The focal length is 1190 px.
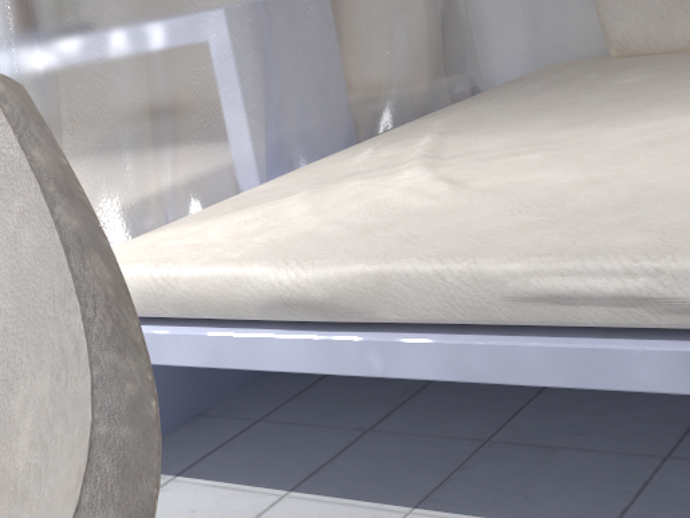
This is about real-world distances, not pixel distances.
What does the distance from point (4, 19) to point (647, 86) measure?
1.42 meters

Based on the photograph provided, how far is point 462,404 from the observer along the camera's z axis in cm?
213

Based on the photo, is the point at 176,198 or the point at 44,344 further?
the point at 176,198

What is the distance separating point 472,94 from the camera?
367 cm

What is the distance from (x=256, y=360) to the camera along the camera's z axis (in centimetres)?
172

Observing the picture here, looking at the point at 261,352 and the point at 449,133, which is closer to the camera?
the point at 261,352

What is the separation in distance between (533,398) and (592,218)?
0.59 metres

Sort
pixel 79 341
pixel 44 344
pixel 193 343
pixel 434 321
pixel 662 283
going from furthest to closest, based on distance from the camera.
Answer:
pixel 193 343 → pixel 434 321 → pixel 662 283 → pixel 44 344 → pixel 79 341

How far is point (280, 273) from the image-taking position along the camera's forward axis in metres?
1.66

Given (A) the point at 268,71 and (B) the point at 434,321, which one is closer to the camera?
(B) the point at 434,321

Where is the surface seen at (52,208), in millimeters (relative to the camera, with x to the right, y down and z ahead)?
(-219, -38, 880)

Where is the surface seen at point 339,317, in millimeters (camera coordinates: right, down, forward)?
(-8, 79, 1628)

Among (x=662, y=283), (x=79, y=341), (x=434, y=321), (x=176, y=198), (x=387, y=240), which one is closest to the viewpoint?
(x=79, y=341)

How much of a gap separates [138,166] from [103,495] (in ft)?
5.31

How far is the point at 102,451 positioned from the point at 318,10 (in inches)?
87.0

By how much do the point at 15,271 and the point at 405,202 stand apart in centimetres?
103

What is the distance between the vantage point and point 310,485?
6.28 ft

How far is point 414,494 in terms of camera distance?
5.97 ft

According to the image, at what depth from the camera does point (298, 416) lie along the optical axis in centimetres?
221

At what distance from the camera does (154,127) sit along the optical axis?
2274 mm

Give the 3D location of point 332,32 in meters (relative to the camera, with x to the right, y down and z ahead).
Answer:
(-0.03, -0.54, 2.82)

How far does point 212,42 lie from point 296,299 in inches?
38.9

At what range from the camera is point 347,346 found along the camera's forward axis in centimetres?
162
